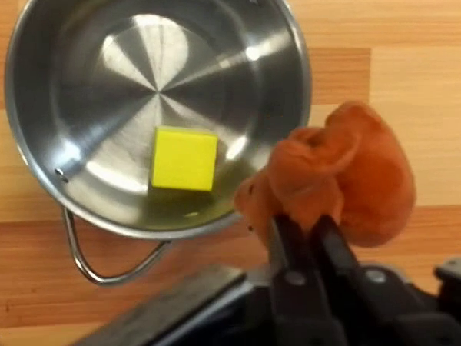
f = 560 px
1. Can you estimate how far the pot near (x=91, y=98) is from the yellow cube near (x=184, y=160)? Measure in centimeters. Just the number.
6
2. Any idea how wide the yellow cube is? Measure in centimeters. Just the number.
3
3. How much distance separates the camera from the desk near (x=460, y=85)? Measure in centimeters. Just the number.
32
